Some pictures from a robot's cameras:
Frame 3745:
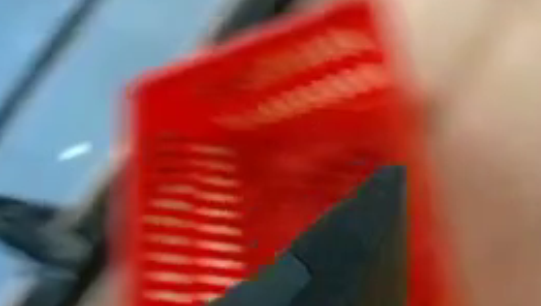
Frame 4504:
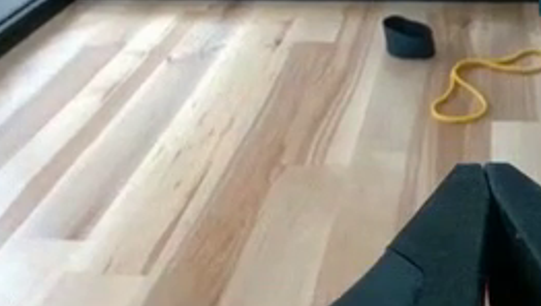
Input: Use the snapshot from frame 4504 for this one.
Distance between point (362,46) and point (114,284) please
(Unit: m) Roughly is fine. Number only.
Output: 0.28
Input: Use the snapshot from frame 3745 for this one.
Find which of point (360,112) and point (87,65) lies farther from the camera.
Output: point (87,65)
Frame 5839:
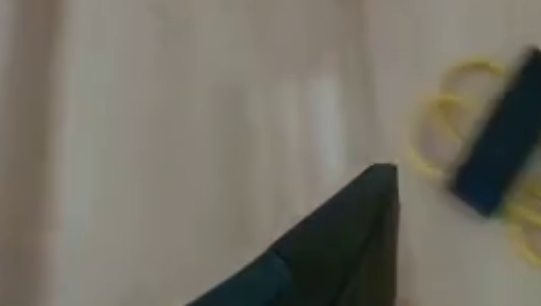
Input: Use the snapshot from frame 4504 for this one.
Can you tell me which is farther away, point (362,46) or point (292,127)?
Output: point (362,46)
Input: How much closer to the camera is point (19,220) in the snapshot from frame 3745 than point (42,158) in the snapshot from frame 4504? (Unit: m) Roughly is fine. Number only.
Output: 0.15
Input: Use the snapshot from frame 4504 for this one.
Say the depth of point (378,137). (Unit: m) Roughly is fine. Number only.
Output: 0.44
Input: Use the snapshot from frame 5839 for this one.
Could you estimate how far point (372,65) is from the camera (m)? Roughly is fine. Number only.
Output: 0.22
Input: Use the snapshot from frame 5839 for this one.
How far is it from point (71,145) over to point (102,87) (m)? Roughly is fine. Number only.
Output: 0.02
